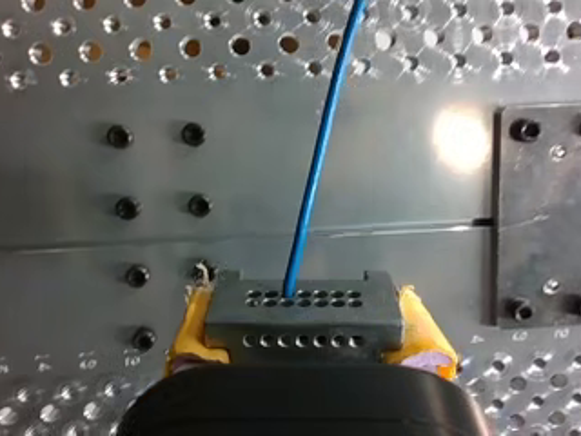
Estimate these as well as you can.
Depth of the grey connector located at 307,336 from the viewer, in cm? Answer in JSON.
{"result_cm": 11}
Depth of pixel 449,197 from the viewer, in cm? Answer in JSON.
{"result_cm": 24}
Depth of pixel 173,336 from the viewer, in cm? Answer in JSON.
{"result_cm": 25}
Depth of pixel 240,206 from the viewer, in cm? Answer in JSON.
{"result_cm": 24}
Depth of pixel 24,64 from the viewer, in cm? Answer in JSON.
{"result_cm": 22}
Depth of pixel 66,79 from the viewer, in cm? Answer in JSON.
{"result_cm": 23}
